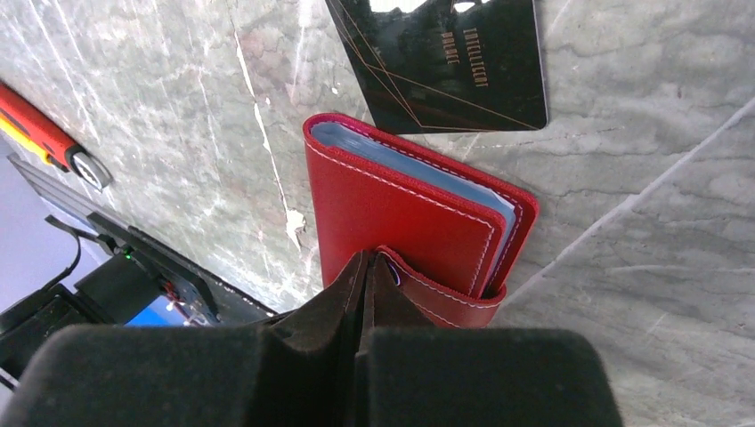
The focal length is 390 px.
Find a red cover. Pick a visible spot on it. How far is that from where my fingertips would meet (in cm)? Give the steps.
Where the fingertips would meet: at (369, 260), depth ≈ 14.9 cm
Red cover: at (384, 213), depth ≈ 12.6 cm
Forward = object depth − fingertip depth = 12.6 − 14.9 = -2.3 cm
Right of the fingertips ≈ 0.6 cm
Down from the fingertips ≈ -1.8 cm
Straight-line distance = √(forward² + right² + down²) = √((-2.3)² + 0.6² + (-1.8)²) = 3.0 cm
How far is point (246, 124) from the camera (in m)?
0.169
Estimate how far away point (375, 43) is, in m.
0.106
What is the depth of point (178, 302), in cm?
43.7
